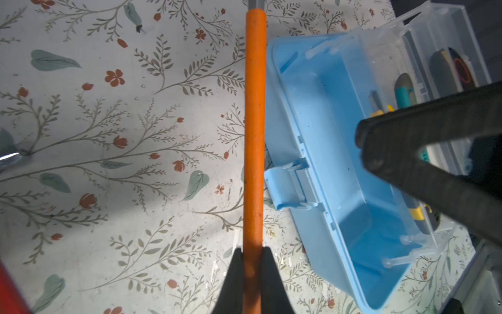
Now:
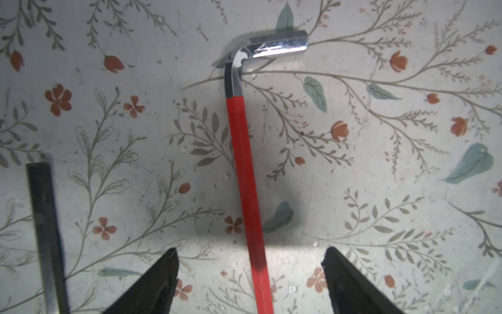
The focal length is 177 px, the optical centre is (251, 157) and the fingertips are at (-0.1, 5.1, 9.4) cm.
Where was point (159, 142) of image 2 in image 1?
out of view
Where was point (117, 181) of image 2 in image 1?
out of view
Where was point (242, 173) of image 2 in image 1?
out of view
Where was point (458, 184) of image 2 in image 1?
[193, 198]
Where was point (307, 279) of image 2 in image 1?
out of view
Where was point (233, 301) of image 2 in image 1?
out of view
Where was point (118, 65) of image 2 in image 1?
out of view
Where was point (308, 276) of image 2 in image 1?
out of view
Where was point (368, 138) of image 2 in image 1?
[115, 196]
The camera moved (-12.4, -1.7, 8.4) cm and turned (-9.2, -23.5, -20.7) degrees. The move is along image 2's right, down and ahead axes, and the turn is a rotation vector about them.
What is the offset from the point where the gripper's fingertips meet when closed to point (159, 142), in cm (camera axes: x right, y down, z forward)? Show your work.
Same point in image 1: out of view, so can't triangulate
Estimated depth ≈ 11.1 cm
Right of the camera = (x − centre x) × depth / focal length = (159 − 251) × 11.1 / 177 = -5.8 cm
Down from the camera = (y − centre y) × depth / focal length = (142 − 157) × 11.1 / 177 = -0.9 cm
From the fingertips = (right, down, depth) − fingertips = (-5.8, -0.9, 11.1) − (-0.1, 5.1, 9.4) = (-5.7, -6.0, 1.7) cm
Between the fingers? no
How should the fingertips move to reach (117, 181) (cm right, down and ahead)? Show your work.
Same point in image 1: out of view, so can't triangulate
Estimated depth ≈ 11.2 cm
Right of the camera = (x − centre x) × depth / focal length = (117 − 251) × 11.2 / 177 = -8.5 cm
Down from the camera = (y − centre y) × depth / focal length = (181 − 157) × 11.2 / 177 = 1.5 cm
From the fingertips = (right, down, depth) − fingertips = (-8.5, 1.5, 11.2) − (-0.1, 5.1, 9.4) = (-8.4, -3.6, 1.8) cm
Between the fingers? no
